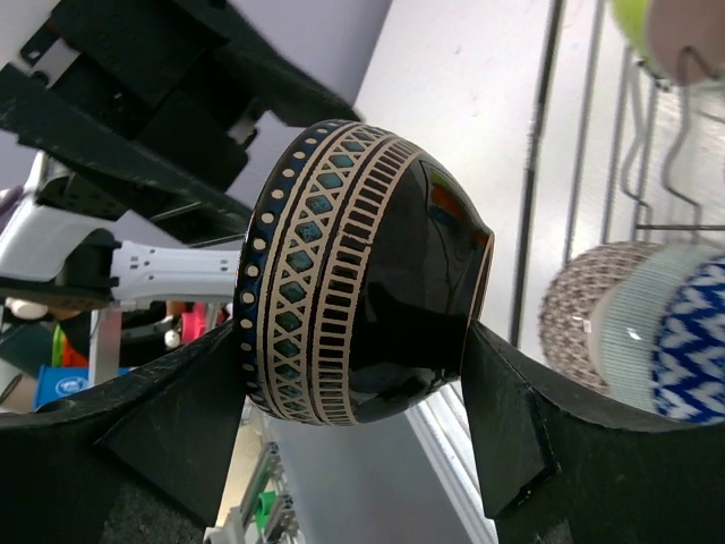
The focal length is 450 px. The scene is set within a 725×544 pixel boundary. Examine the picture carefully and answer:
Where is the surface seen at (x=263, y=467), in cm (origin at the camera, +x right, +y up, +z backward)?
(-23.4, -42.8, -96.0)

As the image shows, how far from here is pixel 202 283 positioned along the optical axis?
0.562 m

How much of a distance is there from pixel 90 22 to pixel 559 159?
36.8cm

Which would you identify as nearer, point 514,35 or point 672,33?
point 672,33

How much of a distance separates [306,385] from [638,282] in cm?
20.0

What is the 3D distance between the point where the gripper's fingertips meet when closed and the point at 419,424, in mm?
438

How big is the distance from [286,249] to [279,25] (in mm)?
725

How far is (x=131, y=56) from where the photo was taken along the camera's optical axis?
19.4cm

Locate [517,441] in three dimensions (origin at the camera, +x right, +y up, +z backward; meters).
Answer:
(0.029, -0.034, -0.087)

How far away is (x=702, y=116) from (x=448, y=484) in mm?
422

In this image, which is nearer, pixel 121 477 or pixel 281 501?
pixel 121 477

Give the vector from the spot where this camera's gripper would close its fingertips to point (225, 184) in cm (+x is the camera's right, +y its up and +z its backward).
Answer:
(-7.1, 6.4, -8.6)

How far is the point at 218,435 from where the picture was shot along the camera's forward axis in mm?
116

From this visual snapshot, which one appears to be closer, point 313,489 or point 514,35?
point 514,35

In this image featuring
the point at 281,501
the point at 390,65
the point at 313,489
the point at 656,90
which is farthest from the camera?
the point at 281,501

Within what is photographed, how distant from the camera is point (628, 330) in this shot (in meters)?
0.231

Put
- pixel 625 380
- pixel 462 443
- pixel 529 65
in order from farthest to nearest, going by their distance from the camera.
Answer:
1. pixel 462 443
2. pixel 529 65
3. pixel 625 380

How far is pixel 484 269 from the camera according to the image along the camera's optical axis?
0.447ft

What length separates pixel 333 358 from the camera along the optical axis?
0.120 m

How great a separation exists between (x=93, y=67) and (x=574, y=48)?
39.0cm

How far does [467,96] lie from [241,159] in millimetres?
373

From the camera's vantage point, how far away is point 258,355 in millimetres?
122

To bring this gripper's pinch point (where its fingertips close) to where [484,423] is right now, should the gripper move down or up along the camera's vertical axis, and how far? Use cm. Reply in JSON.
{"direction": "down", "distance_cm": 2.1}

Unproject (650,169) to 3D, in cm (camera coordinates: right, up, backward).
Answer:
(21.4, 7.7, -33.7)

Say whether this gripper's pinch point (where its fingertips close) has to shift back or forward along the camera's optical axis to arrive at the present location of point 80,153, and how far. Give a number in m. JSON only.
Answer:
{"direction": "forward", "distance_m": 0.022}

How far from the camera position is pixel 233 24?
186 millimetres

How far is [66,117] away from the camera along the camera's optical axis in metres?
0.171
